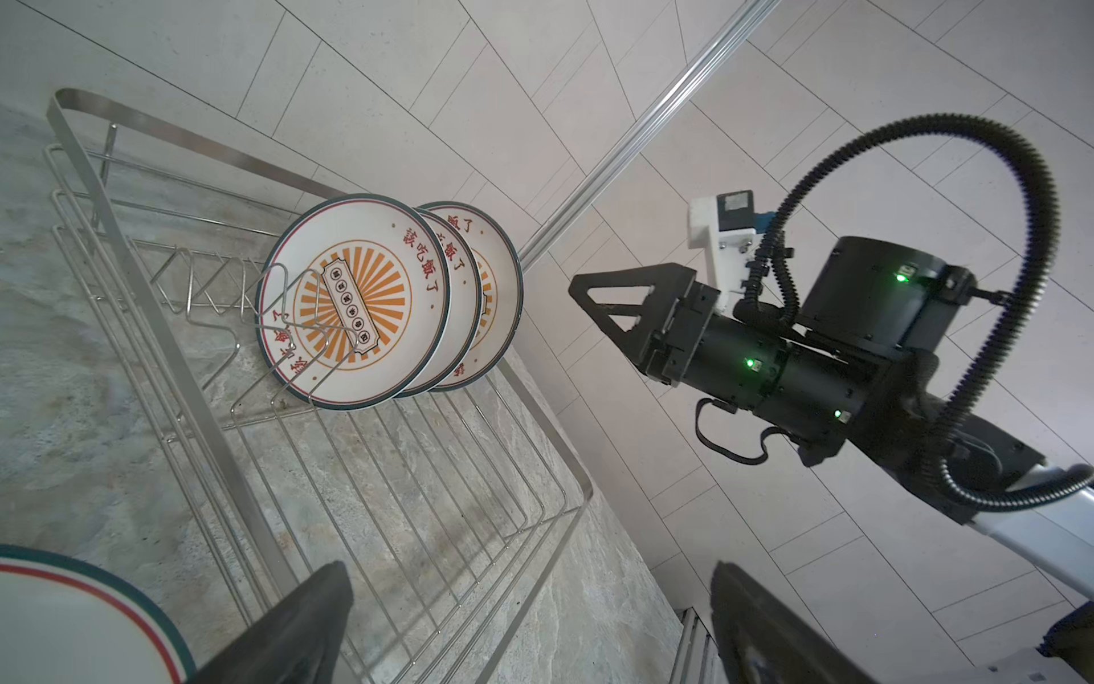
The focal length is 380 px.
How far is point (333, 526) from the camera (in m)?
0.303
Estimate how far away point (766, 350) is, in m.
0.264
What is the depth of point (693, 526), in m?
0.704
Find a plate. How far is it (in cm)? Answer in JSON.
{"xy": [351, 297], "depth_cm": 34.4}
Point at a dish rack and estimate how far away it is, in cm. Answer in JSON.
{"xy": [439, 490], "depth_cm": 40.9}
